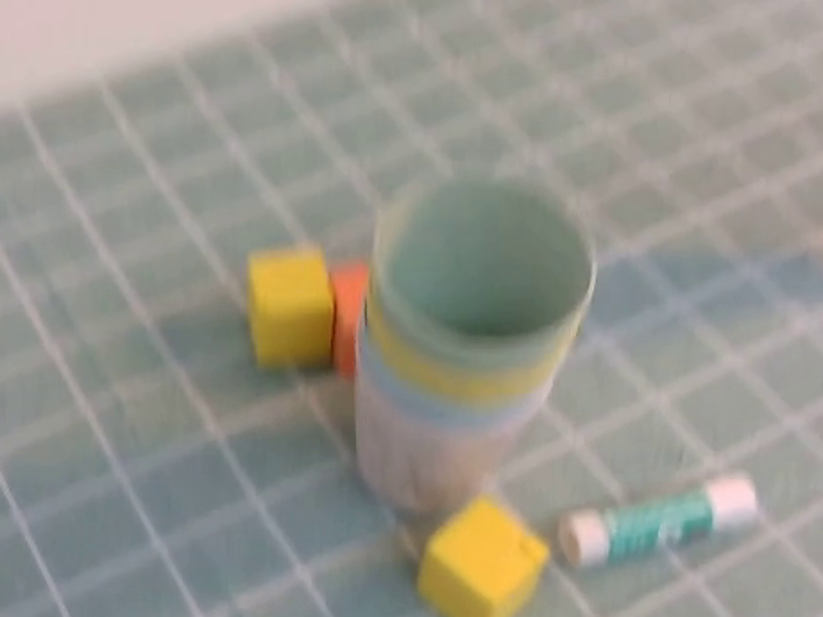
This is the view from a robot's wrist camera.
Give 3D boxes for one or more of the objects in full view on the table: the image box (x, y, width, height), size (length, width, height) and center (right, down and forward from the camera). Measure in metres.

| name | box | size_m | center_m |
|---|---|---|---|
| white cup | [354, 324, 197, 191] | [0.069, 0.022, 0.087] | [0.007, 0.061, 0.435] |
| teal and white marker | [558, 474, 201, 95] | [0.085, 0.021, 0.019] | [0.101, 0.093, 0.468] |
| yellow cube | [249, 250, 86, 117] | [0.036, 0.035, 0.041] | [-0.057, 0.002, 0.507] |

